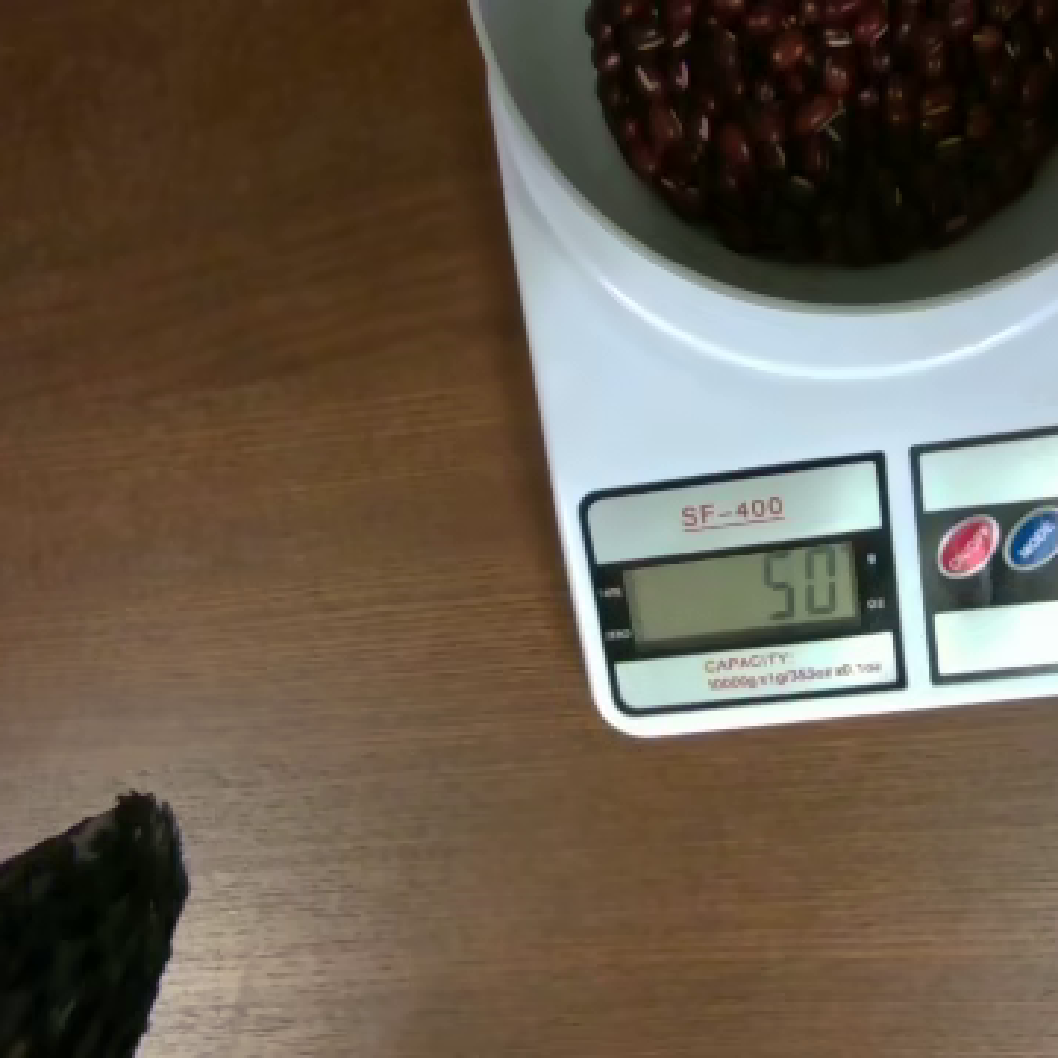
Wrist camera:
### Could the gripper sweep through the whole right half of the photo and hit the part of the scale at (x=915, y=509)?
Yes.

### If the photo were rotated a quarter turn counterclockwise, would the display at (x=783, y=589) end up nearer the top or bottom?
Top.

